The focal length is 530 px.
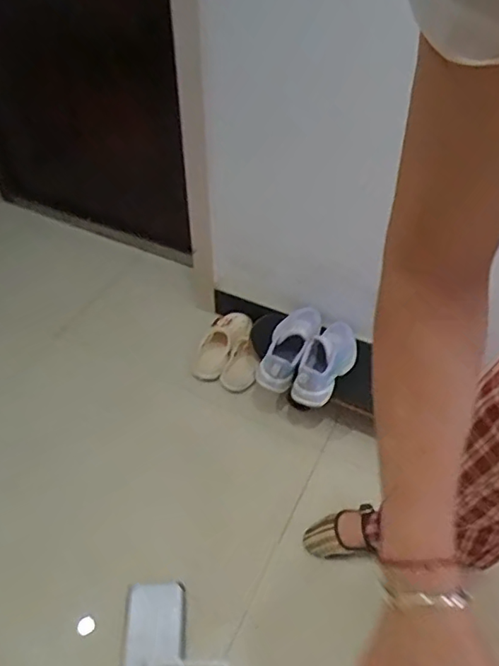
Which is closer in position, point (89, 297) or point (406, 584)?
point (406, 584)

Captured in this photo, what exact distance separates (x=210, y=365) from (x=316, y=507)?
44.1 centimetres

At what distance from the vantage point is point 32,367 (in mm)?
1695

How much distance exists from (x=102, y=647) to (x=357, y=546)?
0.505m

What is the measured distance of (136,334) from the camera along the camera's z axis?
1.793 metres

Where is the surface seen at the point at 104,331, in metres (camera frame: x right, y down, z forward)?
(-0.468, -0.006, 1.727)

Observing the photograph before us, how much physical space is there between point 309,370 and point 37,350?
954mm

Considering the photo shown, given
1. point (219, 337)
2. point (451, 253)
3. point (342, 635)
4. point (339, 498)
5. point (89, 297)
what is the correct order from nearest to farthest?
point (451, 253), point (342, 635), point (339, 498), point (219, 337), point (89, 297)

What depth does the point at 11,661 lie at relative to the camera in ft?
3.045

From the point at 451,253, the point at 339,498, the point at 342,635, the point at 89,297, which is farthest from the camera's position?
the point at 89,297

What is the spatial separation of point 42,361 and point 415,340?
1.568m

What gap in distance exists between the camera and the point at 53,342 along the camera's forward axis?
1681 millimetres

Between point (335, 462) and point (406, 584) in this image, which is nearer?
point (406, 584)

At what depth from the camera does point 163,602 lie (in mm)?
986

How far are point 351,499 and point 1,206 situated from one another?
134.7 cm

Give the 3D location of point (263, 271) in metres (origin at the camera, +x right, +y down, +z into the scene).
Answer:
(0.034, -0.150, 1.311)

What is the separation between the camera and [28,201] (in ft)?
5.349

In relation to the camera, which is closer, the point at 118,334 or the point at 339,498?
the point at 339,498

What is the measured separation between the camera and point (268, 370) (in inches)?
45.25

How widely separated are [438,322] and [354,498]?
90.2 cm

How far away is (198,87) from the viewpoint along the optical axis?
1155 mm

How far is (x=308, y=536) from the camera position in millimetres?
1086

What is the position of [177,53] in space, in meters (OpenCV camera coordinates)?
(-0.141, -0.548, 1.045)
